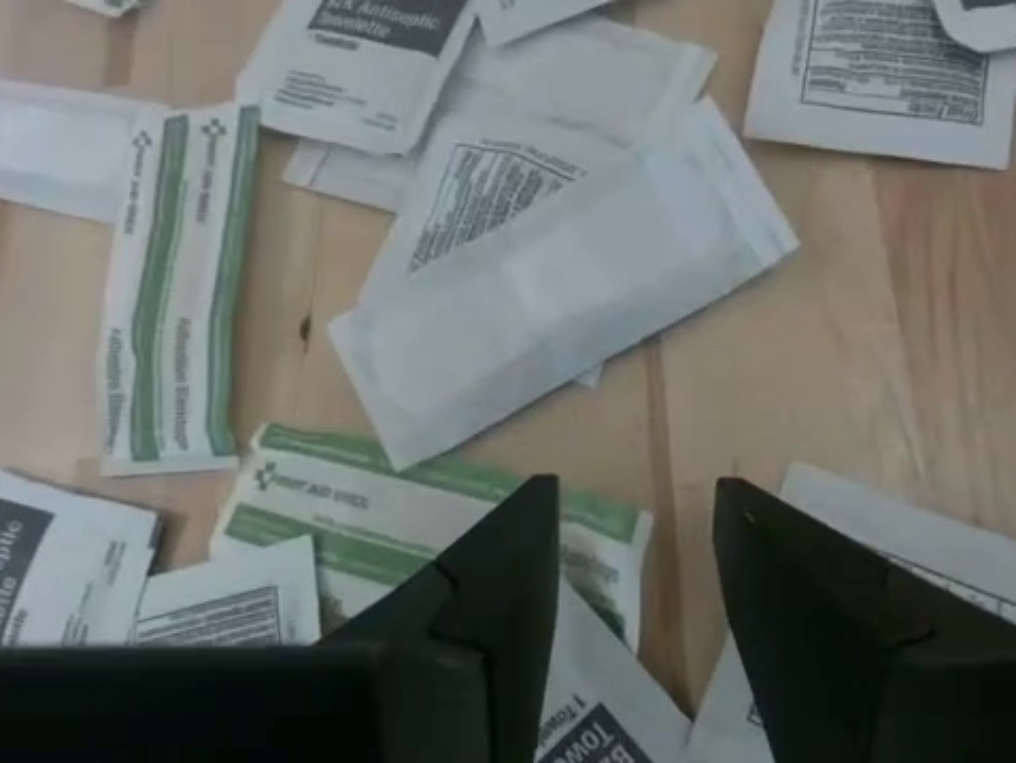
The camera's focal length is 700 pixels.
<question>If the camera were pointing due south, would the plain white packet near x=664, y=232 be west or east of the narrow white-and-green strip packet near x=324, y=489?</question>
<answer>West</answer>
<question>If the plain white packet near x=664, y=232 started tipping sideways toward the narrow white-and-green strip packet near x=324, y=489, which side of the plain white packet near x=664, y=232, left or right as the camera sees it, would need a brace?</question>
<answer>Left</answer>
<question>If someone viewed this photo upside down, would the narrow white-and-green strip packet near x=324, y=489 look higher than the plain white packet near x=664, y=232 to them?</question>
<answer>Yes</answer>
